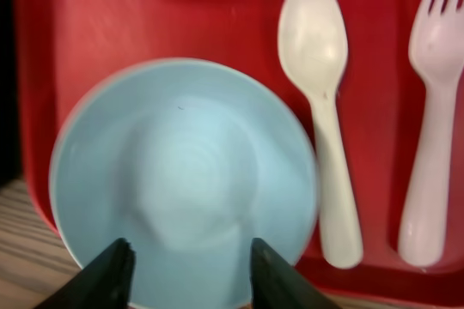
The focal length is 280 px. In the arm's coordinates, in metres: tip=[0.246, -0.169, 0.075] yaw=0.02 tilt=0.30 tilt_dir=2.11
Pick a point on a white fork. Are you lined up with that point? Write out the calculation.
White fork: pixel (438, 33)
Going straight down, the gripper lands at: (206, 195)
Gap right in the image: about 0.111 m
Gap up in the image: about 0.085 m
Image right, in the arm's axes = (cos(yaw), sin(yaw)) = (cos(0.02), sin(0.02)) = (1.000, 0.020)
Image up, in the arm's axes = (-sin(yaw), cos(yaw)) = (-0.020, 1.000)
Move = gap right * image right + gap up * image up = 0.111 * (1.000, 0.020) + 0.085 * (-0.020, 1.000) = (0.109, 0.087) m
New position = tip + move = (0.246, -0.169) + (0.109, 0.087) = (0.355, -0.082) m
Length of the move = sqrt(0.109^2 + 0.087^2) = 0.139 m
Lined up (within 0.02 m)? 0.139 >= 0.02, so no
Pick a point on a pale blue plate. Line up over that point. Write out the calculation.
Pale blue plate: pixel (183, 166)
Going straight down, the gripper lands at: (206, 195)
Gap right in the image: about -0.013 m
Gap up in the image: about 0.016 m
Image right, in the arm's axes = (cos(yaw), sin(yaw)) = (cos(0.02), sin(0.02)) = (1.000, 0.020)
Image up, in the arm's axes = (-sin(yaw), cos(yaw)) = (-0.020, 1.000)
Move = gap right * image right + gap up * image up = -0.013 * (1.000, 0.020) + 0.016 * (-0.020, 1.000) = (-0.013, 0.016) m
New position = tip + move = (0.246, -0.169) + (-0.013, 0.016) = (0.233, -0.153) m
Length of the move = sqrt((-0.013)^2 + 0.016^2) = 0.021 m
Lined up before moving (within 0.02 m)? 0.021 >= 0.02, so no
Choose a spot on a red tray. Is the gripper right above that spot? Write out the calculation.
Red tray: pixel (85, 38)
Going straight down, the gripper lands at: (206, 195)
Gap right in the image: about -0.078 m
Gap up in the image: about 0.089 m
Image right, in the arm's axes = (cos(yaw), sin(yaw)) = (cos(0.02), sin(0.02)) = (1.000, 0.020)
Image up, in the arm's axes = (-sin(yaw), cos(yaw)) = (-0.020, 1.000)
Move = gap right * image right + gap up * image up = -0.078 * (1.000, 0.020) + 0.089 * (-0.020, 1.000) = (-0.080, 0.087) m
New position = tip + move = (0.246, -0.169) + (-0.080, 0.087) = (0.166, -0.082) m
Length of the move = sqrt((-0.080)^2 + 0.087^2) = 0.118 m
Lined up (within 0.02 m)? 0.118 >= 0.02, so no
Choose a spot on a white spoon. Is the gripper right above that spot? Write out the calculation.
White spoon: pixel (313, 44)
Going straight down, the gripper lands at: (206, 195)
Gap right in the image: about 0.053 m
Gap up in the image: about 0.081 m
Image right, in the arm's axes = (cos(yaw), sin(yaw)) = (cos(0.02), sin(0.02)) = (1.000, 0.020)
Image up, in the arm's axes = (-sin(yaw), cos(yaw)) = (-0.020, 1.000)
Move = gap right * image right + gap up * image up = 0.053 * (1.000, 0.020) + 0.081 * (-0.020, 1.000) = (0.051, 0.082) m
New position = tip + move = (0.246, -0.169) + (0.051, 0.082) = (0.297, -0.087) m
Length of the move = sqrt(0.051^2 + 0.082^2) = 0.097 m
Lined up (within 0.02 m)? 0.097 >= 0.02, so no
